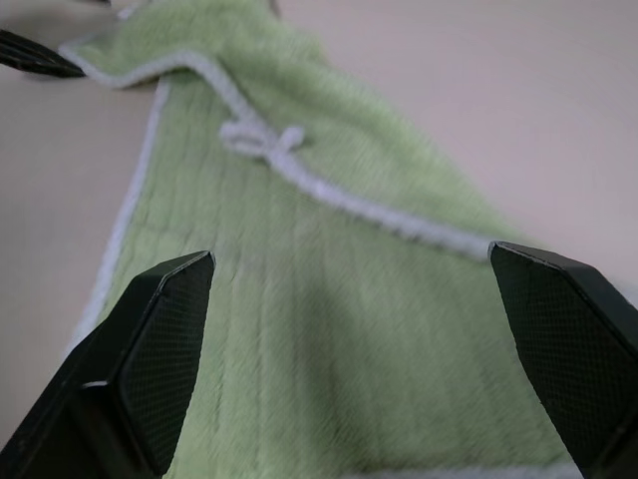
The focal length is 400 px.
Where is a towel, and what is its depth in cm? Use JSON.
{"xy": [360, 351], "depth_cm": 14.0}
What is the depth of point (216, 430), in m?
0.129
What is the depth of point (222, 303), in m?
0.157
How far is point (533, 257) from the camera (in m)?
0.083
